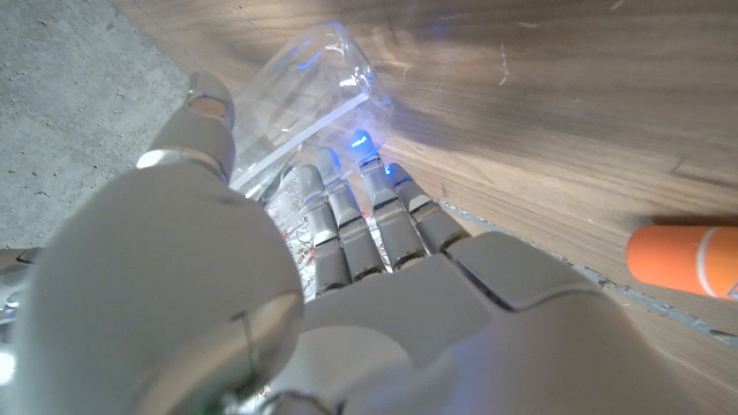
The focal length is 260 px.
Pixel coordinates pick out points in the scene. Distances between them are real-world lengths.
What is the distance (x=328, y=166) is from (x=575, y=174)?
0.132 meters

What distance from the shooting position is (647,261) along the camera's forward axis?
0.393ft

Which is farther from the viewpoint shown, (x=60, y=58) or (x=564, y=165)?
(x=60, y=58)

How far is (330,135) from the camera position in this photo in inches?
5.56

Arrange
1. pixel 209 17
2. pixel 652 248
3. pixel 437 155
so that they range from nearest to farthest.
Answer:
pixel 652 248
pixel 437 155
pixel 209 17

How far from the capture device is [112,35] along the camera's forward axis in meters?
0.570

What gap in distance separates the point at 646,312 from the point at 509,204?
5.25 inches

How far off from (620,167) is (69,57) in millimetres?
894

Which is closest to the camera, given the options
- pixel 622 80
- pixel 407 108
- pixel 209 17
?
pixel 622 80

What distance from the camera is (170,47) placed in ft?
1.756

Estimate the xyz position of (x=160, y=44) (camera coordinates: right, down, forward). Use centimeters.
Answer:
(-44.6, -34.2, 56.8)

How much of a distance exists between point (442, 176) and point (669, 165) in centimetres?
14.2

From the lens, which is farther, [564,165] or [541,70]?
[564,165]

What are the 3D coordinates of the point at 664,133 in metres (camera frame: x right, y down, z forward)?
(0.110, -0.027, 0.095)

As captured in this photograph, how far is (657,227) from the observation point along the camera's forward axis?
12.3 cm

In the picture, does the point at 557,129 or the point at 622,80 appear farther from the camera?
the point at 557,129

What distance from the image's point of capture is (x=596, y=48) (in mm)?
87

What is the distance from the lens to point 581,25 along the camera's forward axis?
85 millimetres

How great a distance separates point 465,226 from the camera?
300 millimetres

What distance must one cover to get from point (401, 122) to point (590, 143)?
0.391 ft

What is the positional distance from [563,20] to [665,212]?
3.96 inches

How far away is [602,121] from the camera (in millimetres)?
106

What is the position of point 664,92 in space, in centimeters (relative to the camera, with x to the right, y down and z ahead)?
(10.0, -3.7, 8.5)
